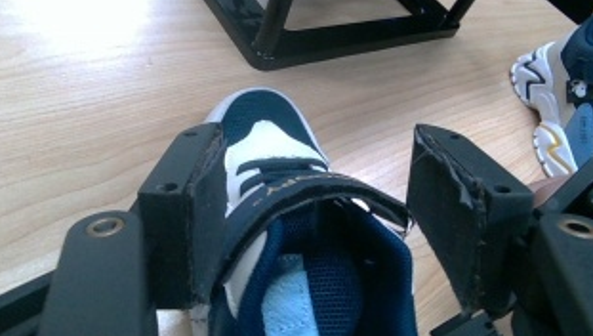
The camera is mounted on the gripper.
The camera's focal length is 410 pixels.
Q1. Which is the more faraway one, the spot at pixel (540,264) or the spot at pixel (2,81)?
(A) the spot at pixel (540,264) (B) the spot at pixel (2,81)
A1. B

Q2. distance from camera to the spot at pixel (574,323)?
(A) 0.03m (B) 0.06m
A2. B

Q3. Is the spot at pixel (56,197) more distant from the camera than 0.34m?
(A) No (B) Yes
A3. A

